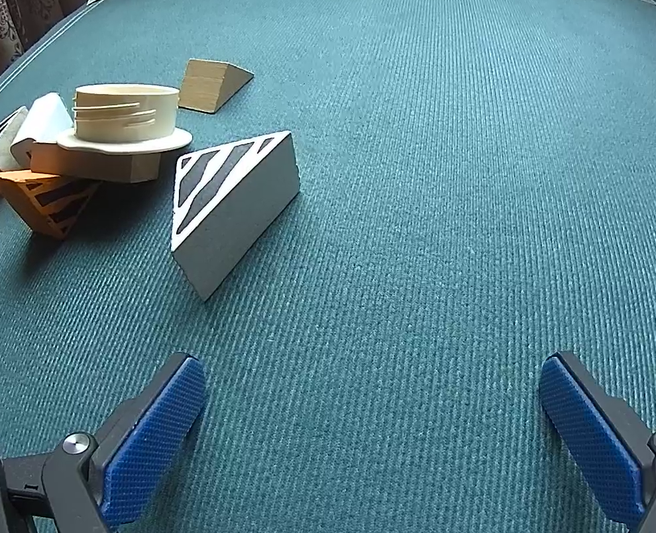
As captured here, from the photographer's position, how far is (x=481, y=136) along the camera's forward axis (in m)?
0.17

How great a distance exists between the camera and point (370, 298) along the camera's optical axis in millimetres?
129

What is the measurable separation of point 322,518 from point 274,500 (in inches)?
0.54

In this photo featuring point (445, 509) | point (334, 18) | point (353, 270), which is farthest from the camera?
point (334, 18)

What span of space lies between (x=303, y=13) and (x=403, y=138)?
16.8 centimetres

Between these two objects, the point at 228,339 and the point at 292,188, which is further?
the point at 292,188

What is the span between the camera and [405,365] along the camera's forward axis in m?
0.12

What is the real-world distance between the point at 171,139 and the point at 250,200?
61mm

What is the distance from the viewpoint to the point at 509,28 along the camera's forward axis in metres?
0.23

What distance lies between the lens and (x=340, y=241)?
142 millimetres

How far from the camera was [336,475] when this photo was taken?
0.10 meters

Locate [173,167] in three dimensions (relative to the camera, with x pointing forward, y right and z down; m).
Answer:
(0.175, -0.072, -0.044)

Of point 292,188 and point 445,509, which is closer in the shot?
point 445,509

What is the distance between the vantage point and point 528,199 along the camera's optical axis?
144 millimetres

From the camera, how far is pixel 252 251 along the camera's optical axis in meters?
0.14

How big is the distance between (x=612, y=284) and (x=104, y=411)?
180 mm

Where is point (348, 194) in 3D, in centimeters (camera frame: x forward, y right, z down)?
(15.3, 0.8, -2.7)

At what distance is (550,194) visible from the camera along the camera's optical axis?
144 millimetres

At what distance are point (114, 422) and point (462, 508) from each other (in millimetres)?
89

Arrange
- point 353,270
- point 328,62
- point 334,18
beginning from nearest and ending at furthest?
1. point 353,270
2. point 328,62
3. point 334,18

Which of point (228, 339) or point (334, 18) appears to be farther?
point (334, 18)

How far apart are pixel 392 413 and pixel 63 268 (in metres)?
0.14

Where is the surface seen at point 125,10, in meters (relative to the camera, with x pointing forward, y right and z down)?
(0.332, -0.226, -0.263)
